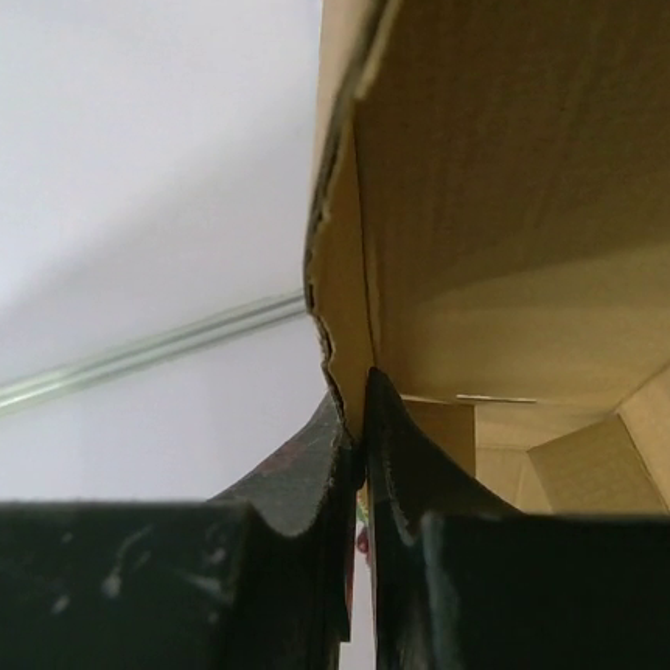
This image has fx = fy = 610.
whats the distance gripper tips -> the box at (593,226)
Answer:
2.5 in
